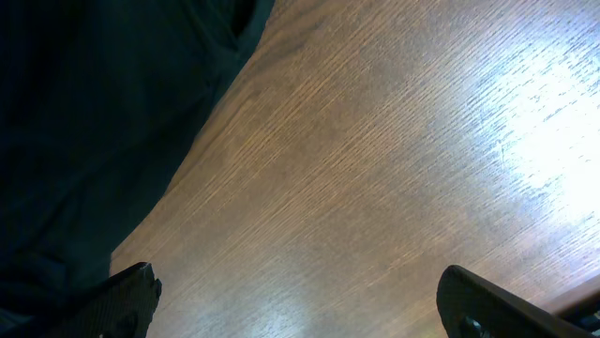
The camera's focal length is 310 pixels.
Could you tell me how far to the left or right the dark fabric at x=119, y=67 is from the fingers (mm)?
124 millimetres left, approximately.
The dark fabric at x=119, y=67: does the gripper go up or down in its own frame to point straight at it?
It's up in the gripper's frame.
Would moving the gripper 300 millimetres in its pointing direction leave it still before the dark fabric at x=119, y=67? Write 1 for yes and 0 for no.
0
